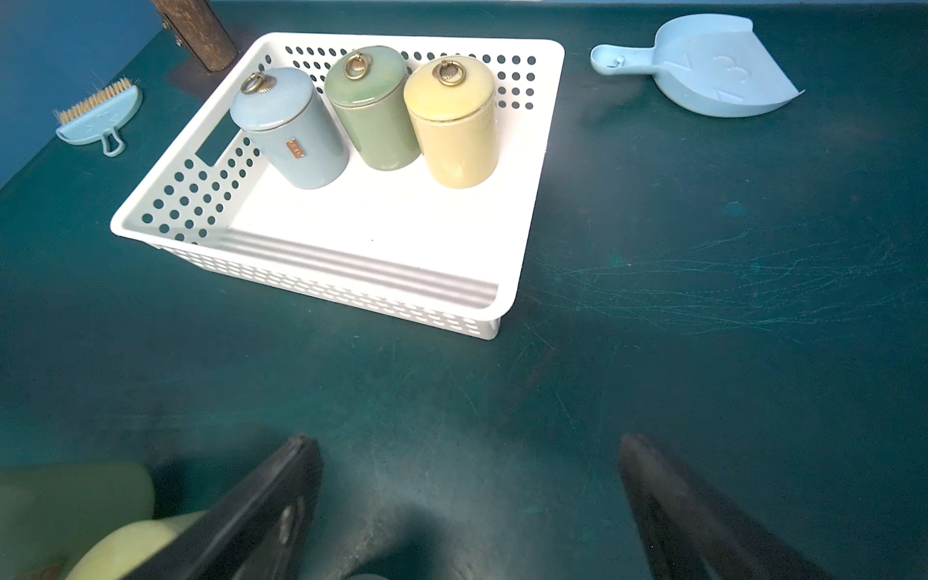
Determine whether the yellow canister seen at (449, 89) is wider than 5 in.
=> Nope.
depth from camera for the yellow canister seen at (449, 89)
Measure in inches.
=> 10.9 in.
